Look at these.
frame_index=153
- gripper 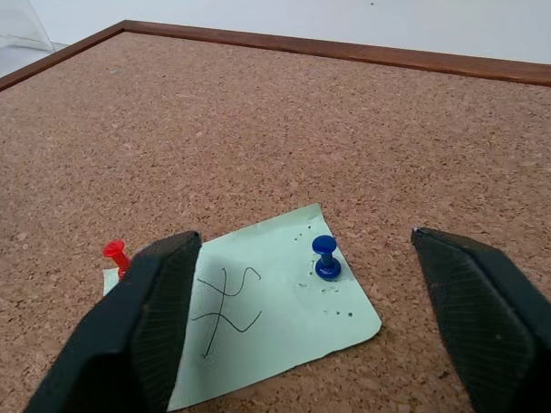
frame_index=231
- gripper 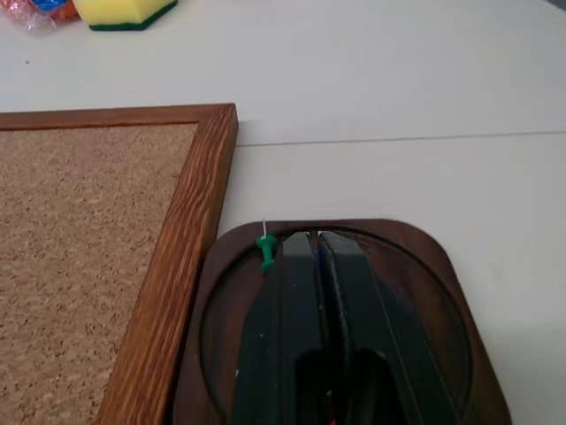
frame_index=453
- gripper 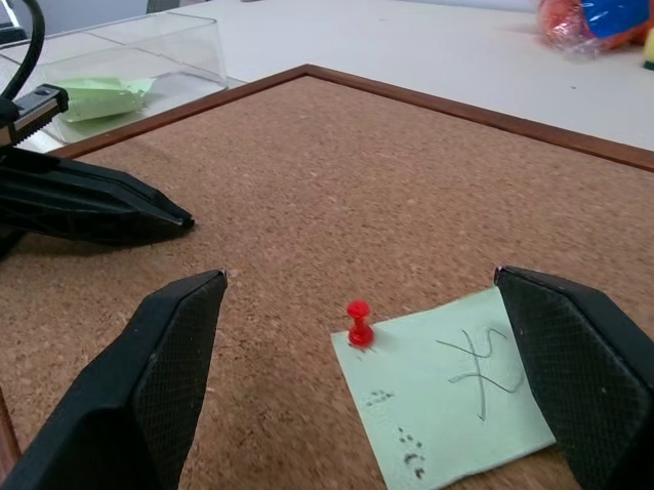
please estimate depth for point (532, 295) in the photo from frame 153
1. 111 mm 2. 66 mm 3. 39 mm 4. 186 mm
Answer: 2.
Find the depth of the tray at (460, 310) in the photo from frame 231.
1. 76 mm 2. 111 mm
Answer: 2.
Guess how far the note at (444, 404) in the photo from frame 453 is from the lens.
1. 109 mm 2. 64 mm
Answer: 1.
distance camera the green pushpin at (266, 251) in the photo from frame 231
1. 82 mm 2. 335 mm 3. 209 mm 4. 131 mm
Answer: 4.
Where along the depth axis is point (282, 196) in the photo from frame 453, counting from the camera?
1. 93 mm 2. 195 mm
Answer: 2.
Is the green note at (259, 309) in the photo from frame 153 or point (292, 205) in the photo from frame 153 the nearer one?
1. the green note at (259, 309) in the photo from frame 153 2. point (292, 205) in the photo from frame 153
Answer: 1.
